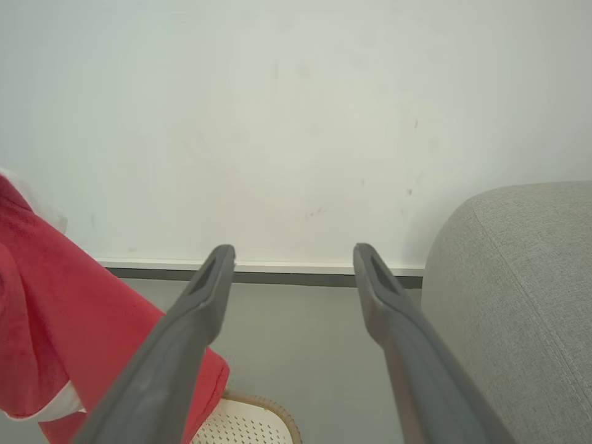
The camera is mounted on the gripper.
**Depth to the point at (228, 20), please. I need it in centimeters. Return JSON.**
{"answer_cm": 50.6}

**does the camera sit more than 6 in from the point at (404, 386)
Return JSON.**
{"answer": false}

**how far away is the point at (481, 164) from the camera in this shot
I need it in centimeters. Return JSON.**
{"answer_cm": 53.6}

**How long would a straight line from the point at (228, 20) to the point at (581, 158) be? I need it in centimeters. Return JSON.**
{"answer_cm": 63.3}

